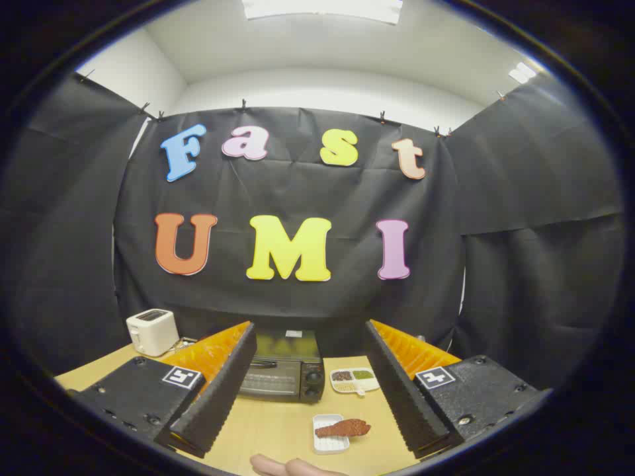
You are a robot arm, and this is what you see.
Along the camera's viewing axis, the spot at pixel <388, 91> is 109.8 centimeters out.
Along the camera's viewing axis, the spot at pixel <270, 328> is 79.5 centimeters out.
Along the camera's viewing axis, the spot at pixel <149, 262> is 76.4 centimeters out.
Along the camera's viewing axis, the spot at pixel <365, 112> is 107.0 centimeters out.
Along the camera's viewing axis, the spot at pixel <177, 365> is 6.7 centimeters out.
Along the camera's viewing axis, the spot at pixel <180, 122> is 88.1 centimeters out.
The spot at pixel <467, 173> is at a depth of 88.8 centimeters.
